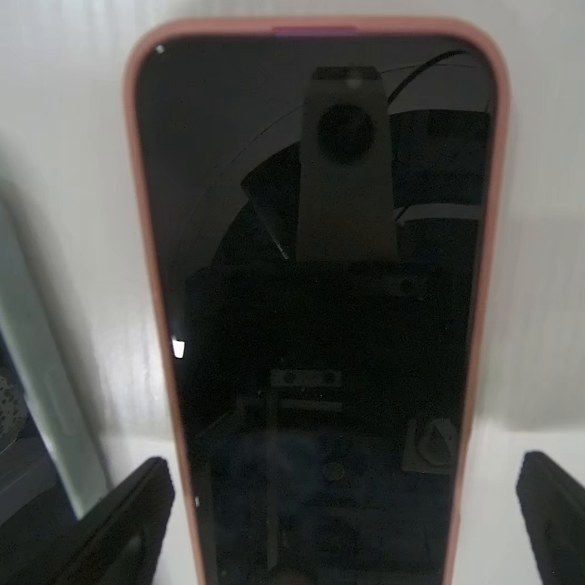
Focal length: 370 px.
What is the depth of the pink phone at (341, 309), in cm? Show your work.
True span: about 7.7 cm
Edge pixels: (156, 311), (484, 309)
Apparent span = sqrt((484 - 156)^2 + (311 - 309)^2) = 328 px
Depth = focal length * true span / apparent span = 370 * 7.7 / 328 = 8.7 cm
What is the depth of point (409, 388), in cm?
9.4
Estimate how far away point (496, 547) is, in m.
0.120
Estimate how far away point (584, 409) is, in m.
0.107
